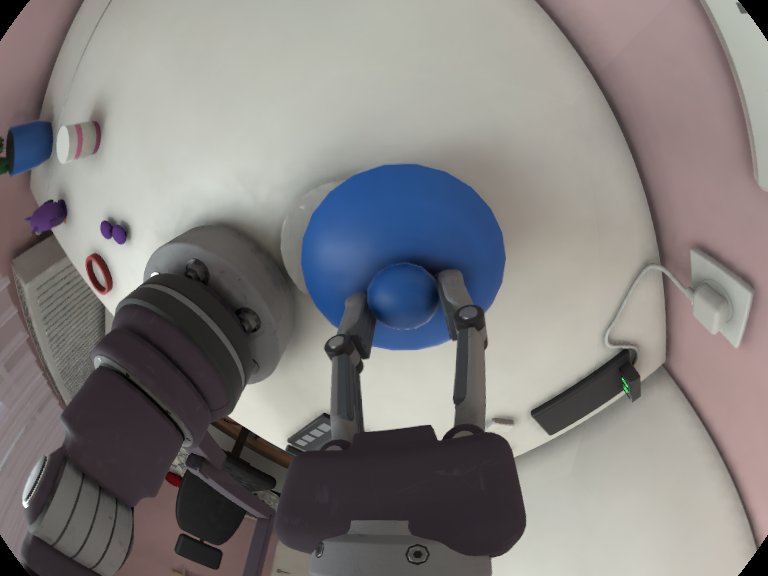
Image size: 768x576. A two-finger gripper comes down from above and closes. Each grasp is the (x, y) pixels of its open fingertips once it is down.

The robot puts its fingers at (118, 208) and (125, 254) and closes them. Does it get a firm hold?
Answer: Yes

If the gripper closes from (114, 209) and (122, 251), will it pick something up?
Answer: Yes

